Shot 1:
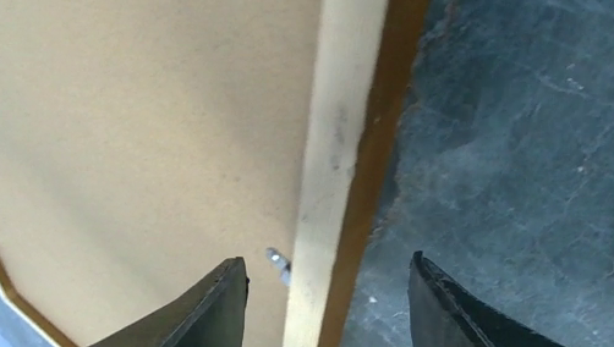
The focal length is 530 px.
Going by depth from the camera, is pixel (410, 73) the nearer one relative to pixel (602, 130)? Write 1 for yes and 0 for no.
0

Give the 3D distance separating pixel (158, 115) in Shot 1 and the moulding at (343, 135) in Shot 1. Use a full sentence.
In the real scene, pixel (158, 115) in Shot 1 and the moulding at (343, 135) in Shot 1 are separated by 92 millimetres, point to point.

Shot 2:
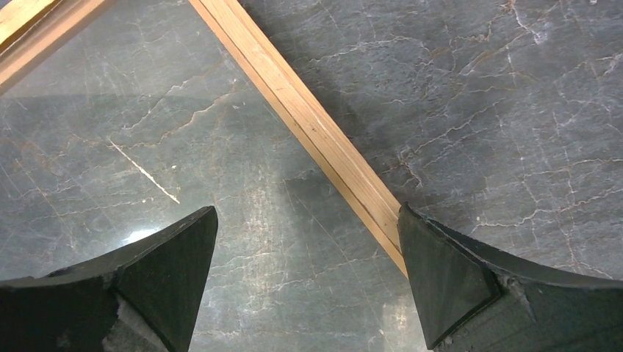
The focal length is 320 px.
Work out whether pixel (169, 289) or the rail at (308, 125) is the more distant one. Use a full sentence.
Of the pair pixel (169, 289) and the rail at (308, 125), the one farther out is the rail at (308, 125).

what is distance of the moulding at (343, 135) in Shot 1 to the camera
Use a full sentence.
The moulding at (343, 135) in Shot 1 lies at roughly 141 millimetres from the camera.

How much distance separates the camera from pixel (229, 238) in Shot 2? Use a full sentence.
The estimated depth of pixel (229, 238) in Shot 2 from the camera is 202 millimetres.

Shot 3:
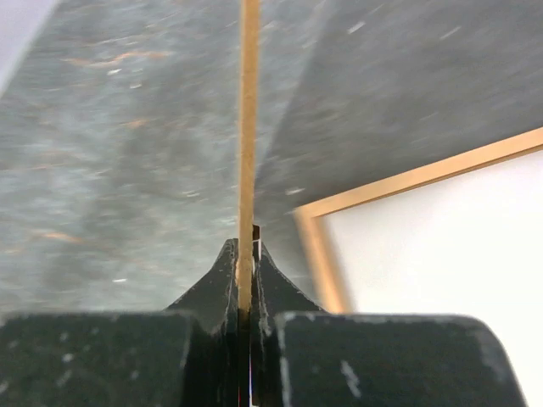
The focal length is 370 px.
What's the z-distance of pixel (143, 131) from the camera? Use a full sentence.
From the viewpoint of this photo, pixel (143, 131) is 452 millimetres away.

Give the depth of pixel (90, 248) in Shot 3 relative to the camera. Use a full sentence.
The distance between the camera and pixel (90, 248) in Shot 3 comes out to 429 millimetres.

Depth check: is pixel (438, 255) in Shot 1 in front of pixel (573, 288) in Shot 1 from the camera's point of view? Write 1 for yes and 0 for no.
0

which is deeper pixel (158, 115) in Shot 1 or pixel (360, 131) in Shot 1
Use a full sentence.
Between pixel (158, 115) in Shot 1 and pixel (360, 131) in Shot 1, the one lying at greater depth is pixel (158, 115) in Shot 1.

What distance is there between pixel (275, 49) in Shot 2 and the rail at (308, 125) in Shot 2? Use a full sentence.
The actual distance between pixel (275, 49) in Shot 2 and the rail at (308, 125) in Shot 2 is close to 43 millimetres.

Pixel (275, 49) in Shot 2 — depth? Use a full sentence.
Pixel (275, 49) in Shot 2 sits 165 millimetres from the camera.

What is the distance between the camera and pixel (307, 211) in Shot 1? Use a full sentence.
Pixel (307, 211) in Shot 1 has a depth from the camera of 167 millimetres.

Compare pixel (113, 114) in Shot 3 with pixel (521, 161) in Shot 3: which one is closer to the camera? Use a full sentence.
In the depth comparison of pixel (113, 114) in Shot 3 and pixel (521, 161) in Shot 3, the closer one is pixel (521, 161) in Shot 3.

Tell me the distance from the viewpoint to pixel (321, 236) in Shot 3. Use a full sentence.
Measured from the camera, pixel (321, 236) in Shot 3 is 373 millimetres away.

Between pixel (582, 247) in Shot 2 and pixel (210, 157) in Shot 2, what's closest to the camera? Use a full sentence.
Of pixel (210, 157) in Shot 2 and pixel (582, 247) in Shot 2, the one nearer the lens is pixel (582, 247) in Shot 2.

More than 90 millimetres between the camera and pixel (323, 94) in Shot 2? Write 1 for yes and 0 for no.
1

